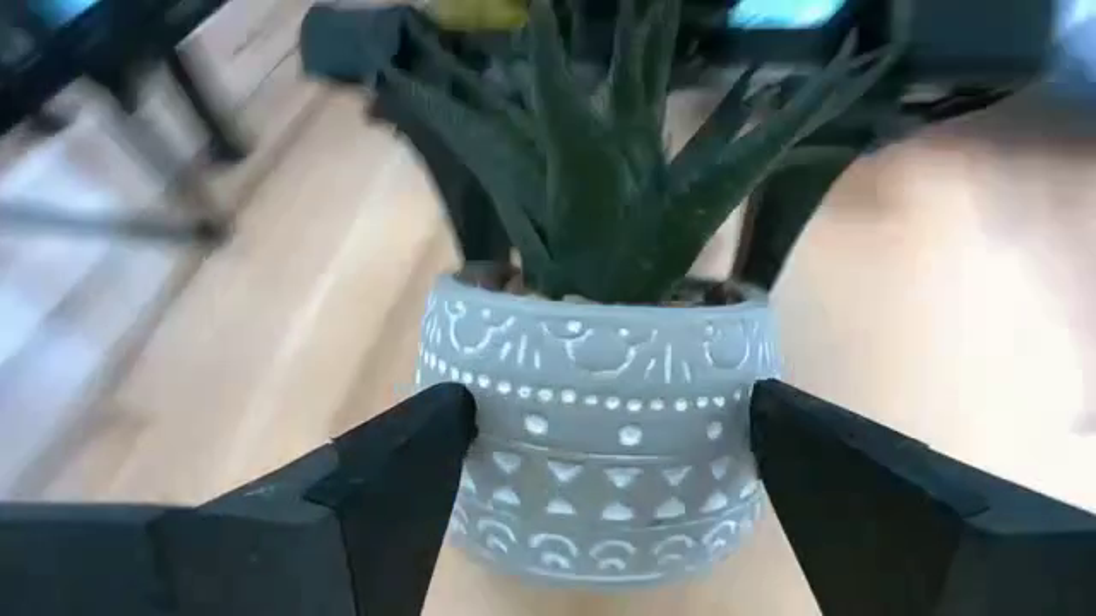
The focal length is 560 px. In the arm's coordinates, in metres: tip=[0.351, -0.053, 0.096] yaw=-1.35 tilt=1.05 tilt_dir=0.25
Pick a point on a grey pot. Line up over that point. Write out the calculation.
Grey pot: at (610, 493)
Going straight down, the gripper lands at: (604, 409)
Offset right in the picture ≈ 0.000 m
Offset up in the picture ≈ -0.016 m
Picture right, in the arm's axes = (cos(yaw), sin(yaw)) = (cos(-1.35), sin(-1.35)) = (0.219, -0.976)
Picture up, in the arm's axes = (-sin(yaw), cos(yaw)) = (0.976, 0.219)
Move = offset right × picture right + offset up × picture up = 0.000 × (0.219, -0.976) + (-0.016) × (0.976, 0.219) = (-0.016, -0.004) m
Target = tip + move = (0.351, -0.053) + (-0.016, -0.004) = (0.335, -0.057) m
Length of the move = √((-0.016)² + (-0.004)²) = 0.016 m
Lined up to begin with (within 0.02 m)? 0.016 < 0.02, so yes
